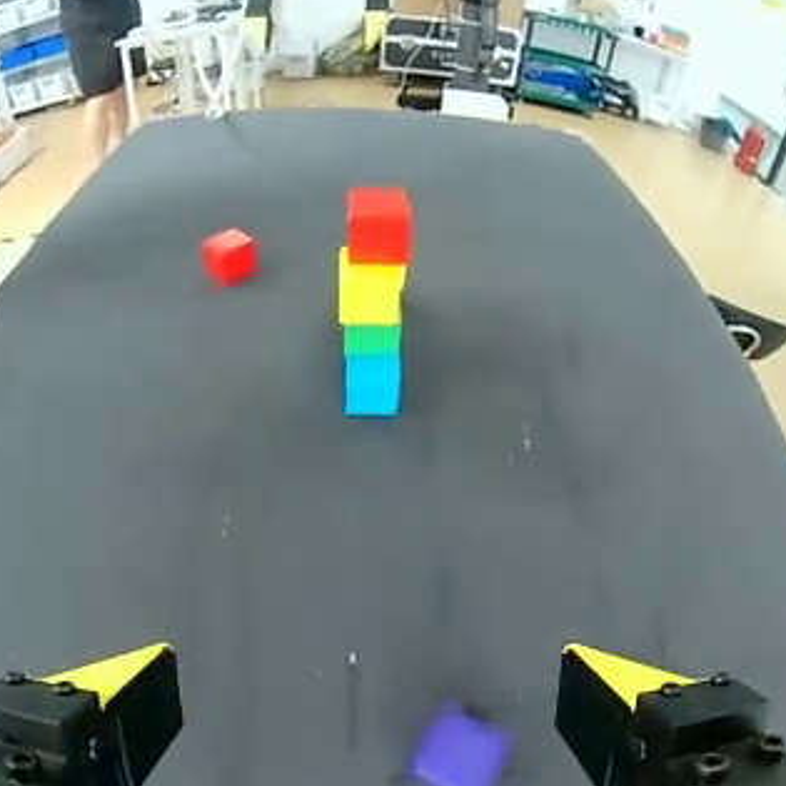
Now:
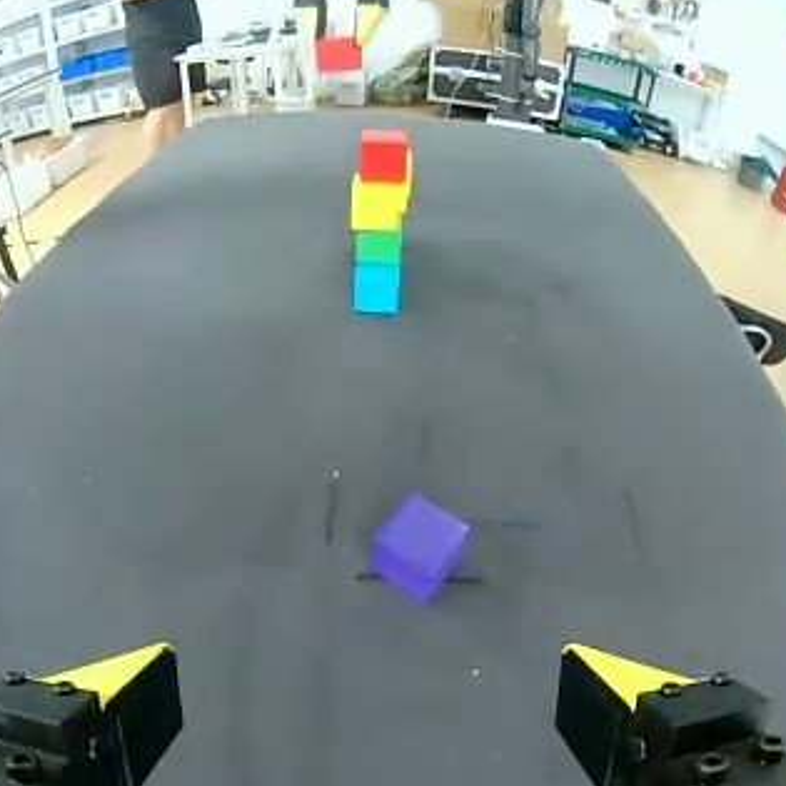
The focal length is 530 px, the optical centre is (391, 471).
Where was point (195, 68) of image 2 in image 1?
[137, 53]
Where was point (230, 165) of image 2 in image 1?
[179, 189]
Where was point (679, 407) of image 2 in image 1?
[708, 508]
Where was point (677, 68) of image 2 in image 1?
[637, 31]
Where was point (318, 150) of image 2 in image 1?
[282, 167]
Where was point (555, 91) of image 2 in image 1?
[512, 57]
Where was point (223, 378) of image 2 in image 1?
[205, 520]
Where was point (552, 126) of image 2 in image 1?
[510, 92]
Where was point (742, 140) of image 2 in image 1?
[704, 102]
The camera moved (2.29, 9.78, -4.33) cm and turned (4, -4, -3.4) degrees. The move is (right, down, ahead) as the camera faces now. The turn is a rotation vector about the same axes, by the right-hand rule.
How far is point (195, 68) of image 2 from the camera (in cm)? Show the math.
In image 1: (137, 53)
Lens distortion: too large to triangulate
Depth by eye ≈ 186.0 cm
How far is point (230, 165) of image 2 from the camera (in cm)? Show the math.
In image 1: (179, 189)
Lens distortion: too large to triangulate
Depth by eye ≈ 55.4 cm
